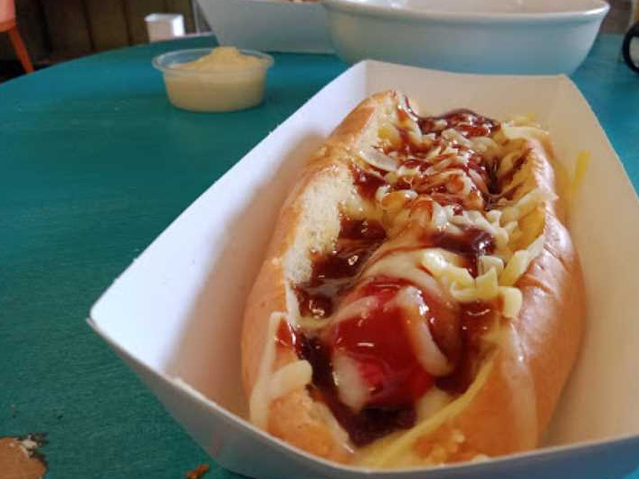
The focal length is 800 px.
Input: What is the depth value of the small plastic dip container?
1: 1.449 meters
2: 0.458 meters
3: 0.257 meters
4: 0.815 meters
Output: 2
